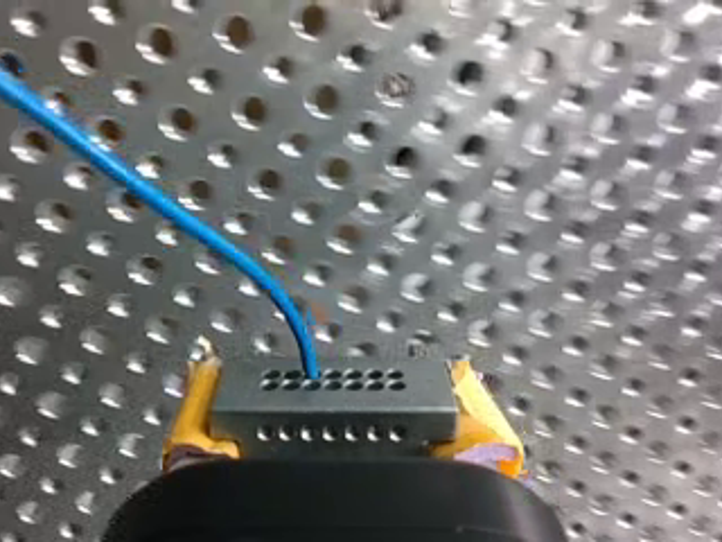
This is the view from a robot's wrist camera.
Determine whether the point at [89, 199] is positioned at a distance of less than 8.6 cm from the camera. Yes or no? no
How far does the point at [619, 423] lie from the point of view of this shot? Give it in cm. 24.6
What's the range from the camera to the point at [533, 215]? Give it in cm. 21.1
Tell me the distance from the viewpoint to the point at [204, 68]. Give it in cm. 18.2
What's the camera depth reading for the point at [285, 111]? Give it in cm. 18.7
